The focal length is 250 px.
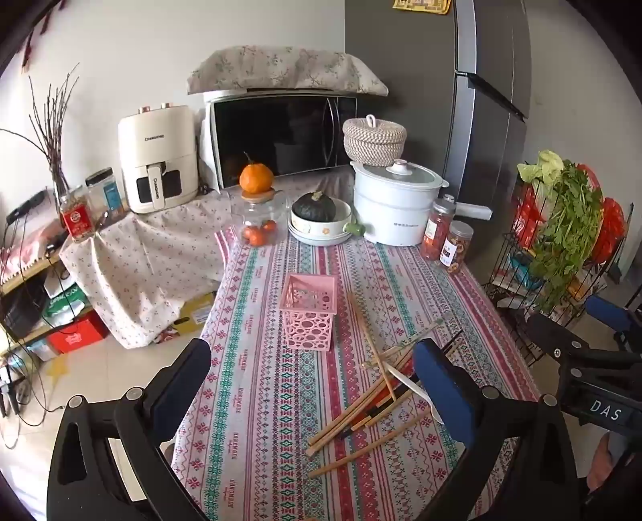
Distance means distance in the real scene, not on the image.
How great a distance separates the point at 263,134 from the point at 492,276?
79.4 centimetres

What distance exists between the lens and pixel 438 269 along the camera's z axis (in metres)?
0.56

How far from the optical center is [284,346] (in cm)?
39.5

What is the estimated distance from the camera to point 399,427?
0.27 m

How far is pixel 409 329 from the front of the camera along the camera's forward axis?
419 millimetres

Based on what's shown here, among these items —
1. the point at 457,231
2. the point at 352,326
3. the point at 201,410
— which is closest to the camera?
the point at 201,410

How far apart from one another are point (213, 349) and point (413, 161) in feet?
2.83

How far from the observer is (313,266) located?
0.56 metres

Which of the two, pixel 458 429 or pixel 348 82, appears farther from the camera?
pixel 348 82

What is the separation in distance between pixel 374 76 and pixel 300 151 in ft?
1.19

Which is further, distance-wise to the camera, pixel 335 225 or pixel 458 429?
pixel 335 225

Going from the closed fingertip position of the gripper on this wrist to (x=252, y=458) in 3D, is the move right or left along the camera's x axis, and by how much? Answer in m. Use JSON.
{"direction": "left", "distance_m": 0.079}

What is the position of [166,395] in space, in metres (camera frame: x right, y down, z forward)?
(-0.051, 0.043, 0.065)

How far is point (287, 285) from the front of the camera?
1.198 ft

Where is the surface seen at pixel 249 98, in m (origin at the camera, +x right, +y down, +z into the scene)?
(-0.165, -0.442, 0.506)

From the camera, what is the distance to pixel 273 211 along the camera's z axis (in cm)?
60.3

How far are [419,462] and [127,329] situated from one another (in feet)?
2.69

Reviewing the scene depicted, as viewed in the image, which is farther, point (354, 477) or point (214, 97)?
point (214, 97)

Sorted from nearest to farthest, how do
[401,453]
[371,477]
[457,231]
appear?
[371,477], [401,453], [457,231]

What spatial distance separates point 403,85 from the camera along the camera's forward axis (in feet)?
2.17

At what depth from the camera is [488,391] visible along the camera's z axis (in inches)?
2.43

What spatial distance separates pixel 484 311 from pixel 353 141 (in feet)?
1.68

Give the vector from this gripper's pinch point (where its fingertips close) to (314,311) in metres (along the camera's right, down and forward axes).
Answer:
(0.001, 0.020, 0.199)

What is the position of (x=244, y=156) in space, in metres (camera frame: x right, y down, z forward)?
(-0.188, -0.311, 0.599)

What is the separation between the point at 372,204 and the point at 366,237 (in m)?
0.10

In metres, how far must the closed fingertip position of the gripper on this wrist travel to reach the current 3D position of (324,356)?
0.27

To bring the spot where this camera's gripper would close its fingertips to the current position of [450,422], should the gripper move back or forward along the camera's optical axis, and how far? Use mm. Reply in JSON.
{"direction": "back", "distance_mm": 64}
